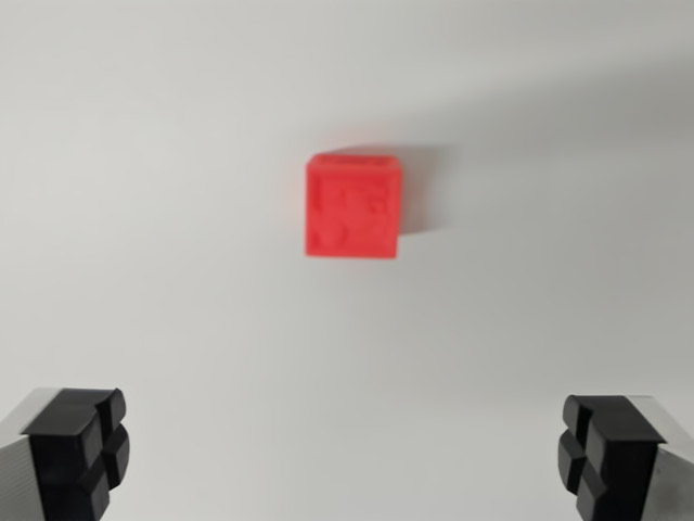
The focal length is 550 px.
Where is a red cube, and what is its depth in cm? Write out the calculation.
Location: (352, 198)
Opposite edges: (307, 204), (399, 207)
Size in pixels = sqrt((399 - 307)^2 + (207 - 204)^2) = 92 px
True size: about 5.2 cm
Depth = focal length * true size / size in pixels = 550 * 5.2 / 92 = 31.1 cm
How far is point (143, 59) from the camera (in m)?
0.34
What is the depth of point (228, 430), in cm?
40.8
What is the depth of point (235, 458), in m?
0.41
